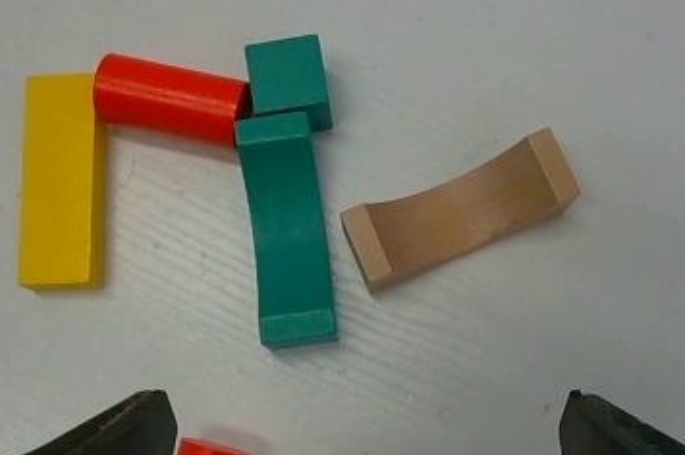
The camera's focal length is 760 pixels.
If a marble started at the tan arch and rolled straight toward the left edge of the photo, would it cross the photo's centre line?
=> yes
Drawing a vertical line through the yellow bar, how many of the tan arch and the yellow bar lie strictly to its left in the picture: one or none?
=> none
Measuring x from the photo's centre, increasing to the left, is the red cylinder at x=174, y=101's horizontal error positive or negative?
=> positive
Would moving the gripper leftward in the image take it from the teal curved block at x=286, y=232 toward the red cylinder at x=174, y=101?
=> yes
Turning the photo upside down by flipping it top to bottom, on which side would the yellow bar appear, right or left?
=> left
